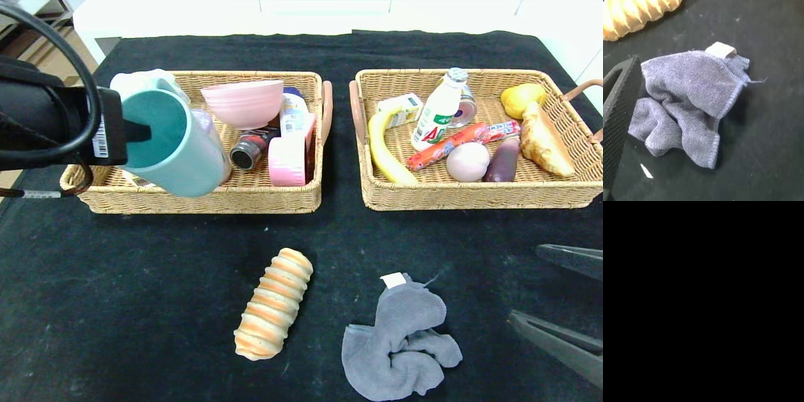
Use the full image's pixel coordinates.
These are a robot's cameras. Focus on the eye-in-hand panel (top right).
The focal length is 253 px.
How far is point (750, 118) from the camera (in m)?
0.26
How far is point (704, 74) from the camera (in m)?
0.24
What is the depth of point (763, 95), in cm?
26.9
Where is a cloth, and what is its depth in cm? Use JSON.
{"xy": [684, 104], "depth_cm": 25.3}
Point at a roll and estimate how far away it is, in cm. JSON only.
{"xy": [634, 5], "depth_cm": 33.3}
